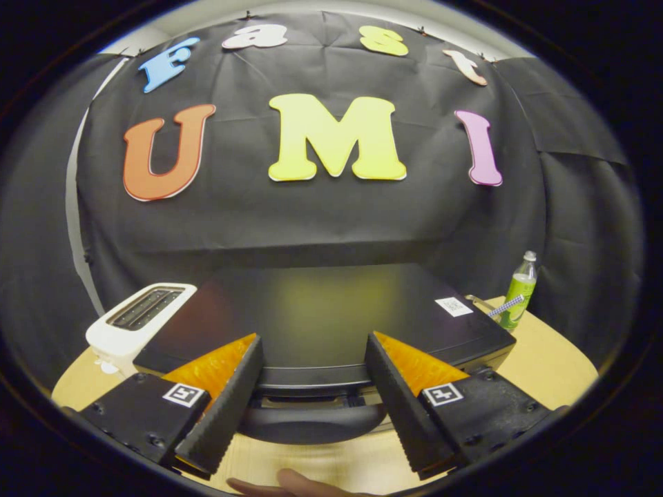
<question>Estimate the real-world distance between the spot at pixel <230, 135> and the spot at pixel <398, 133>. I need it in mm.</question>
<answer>450 millimetres</answer>
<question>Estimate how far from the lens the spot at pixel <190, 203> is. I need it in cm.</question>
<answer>47.2 centimetres</answer>
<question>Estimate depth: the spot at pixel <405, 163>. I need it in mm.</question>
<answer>538 millimetres</answer>
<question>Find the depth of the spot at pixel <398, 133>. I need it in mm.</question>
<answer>535 millimetres</answer>
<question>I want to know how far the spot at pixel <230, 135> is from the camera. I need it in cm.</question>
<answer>47.2 centimetres</answer>
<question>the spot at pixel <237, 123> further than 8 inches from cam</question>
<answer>yes</answer>
